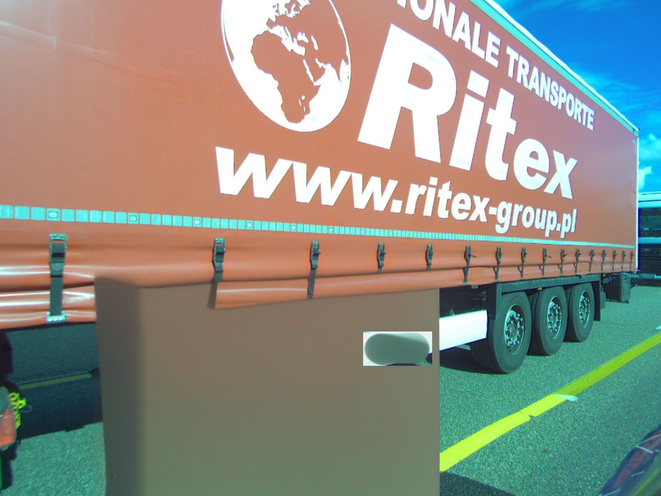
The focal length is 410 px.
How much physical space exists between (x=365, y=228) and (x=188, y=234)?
1211 millimetres

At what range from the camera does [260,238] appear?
2941 millimetres

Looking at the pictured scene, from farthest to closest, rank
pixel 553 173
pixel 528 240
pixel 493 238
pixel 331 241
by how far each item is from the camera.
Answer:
pixel 553 173, pixel 528 240, pixel 493 238, pixel 331 241

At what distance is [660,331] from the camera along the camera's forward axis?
7.52 m

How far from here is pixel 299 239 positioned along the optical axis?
10.3 ft

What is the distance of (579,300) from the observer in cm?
652

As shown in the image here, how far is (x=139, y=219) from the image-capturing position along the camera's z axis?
6.32ft

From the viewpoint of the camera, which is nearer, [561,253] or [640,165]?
[561,253]

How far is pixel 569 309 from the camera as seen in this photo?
6173 millimetres

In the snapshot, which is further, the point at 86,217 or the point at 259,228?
the point at 259,228

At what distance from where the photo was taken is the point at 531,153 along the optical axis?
502 centimetres

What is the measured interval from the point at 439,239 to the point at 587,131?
4047 mm

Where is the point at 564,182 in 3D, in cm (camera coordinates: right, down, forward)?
(324, -87, 578)

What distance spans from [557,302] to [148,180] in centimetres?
559

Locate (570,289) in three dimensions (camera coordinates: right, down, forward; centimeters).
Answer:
(379, 62, 661)

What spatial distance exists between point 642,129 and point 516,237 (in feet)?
21.4

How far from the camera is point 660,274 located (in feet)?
54.9

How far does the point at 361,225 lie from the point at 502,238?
2374mm

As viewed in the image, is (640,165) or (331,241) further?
(640,165)

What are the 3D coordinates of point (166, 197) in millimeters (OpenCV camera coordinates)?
(-938, -280, 2318)

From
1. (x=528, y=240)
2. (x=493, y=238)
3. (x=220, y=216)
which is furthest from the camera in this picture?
(x=528, y=240)

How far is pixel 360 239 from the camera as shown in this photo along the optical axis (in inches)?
142

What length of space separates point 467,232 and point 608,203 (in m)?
4.54
